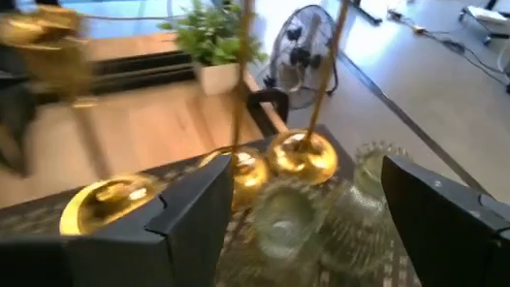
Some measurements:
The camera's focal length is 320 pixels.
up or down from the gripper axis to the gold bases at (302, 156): down
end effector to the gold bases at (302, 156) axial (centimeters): 16
